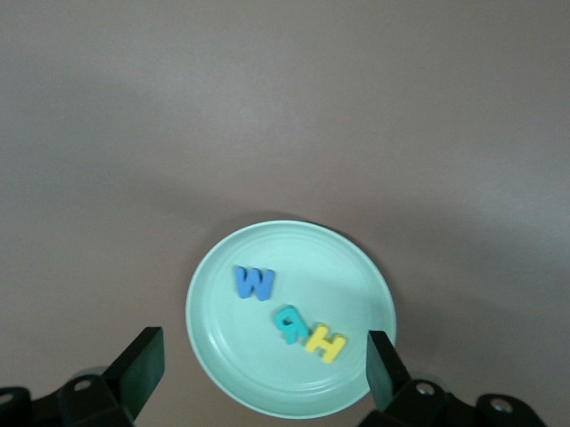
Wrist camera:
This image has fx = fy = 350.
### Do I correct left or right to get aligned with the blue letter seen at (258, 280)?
Left.

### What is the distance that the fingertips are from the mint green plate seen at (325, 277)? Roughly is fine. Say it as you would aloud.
Eighteen centimetres.

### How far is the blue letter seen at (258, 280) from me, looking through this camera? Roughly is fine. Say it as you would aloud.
Thirty-four centimetres.

